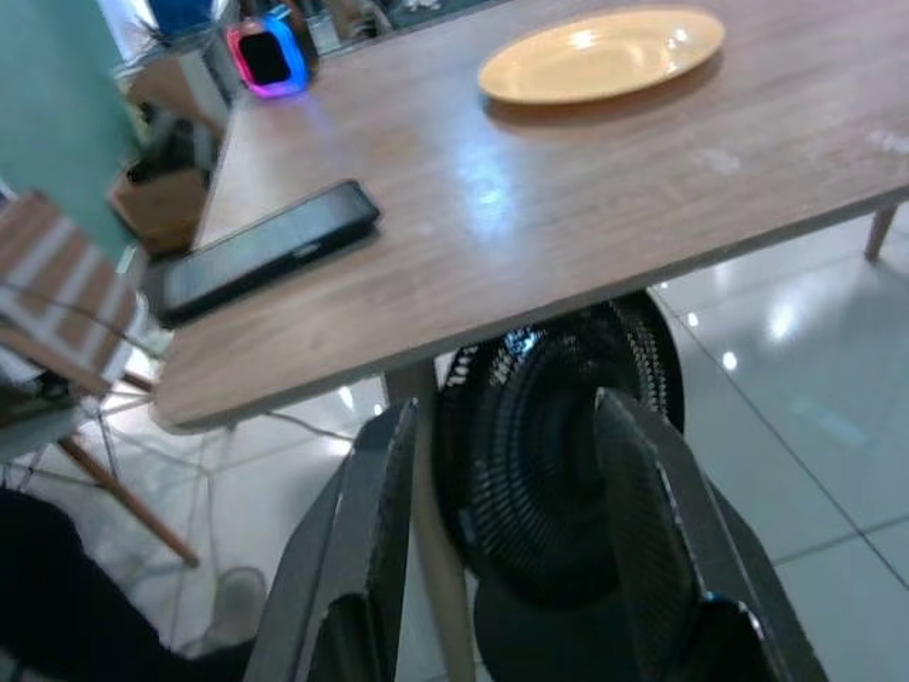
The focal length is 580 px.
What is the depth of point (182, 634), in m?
0.967
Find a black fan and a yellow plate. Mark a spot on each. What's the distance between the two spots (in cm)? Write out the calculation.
Black fan: pixel (519, 476), depth ≈ 50.3 cm
Yellow plate: pixel (627, 50), depth ≈ 51.8 cm
Gap in the image plane ≈ 38.9 cm
Depth gap = 51.8 − 50.3 = 1.5 cm
Straight-line distance = √(gap in the image plane² + depth gap²) = √(38.9² + 1.5²) = 38.9 cm
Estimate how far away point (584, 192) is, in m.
0.357
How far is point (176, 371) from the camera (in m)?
0.323
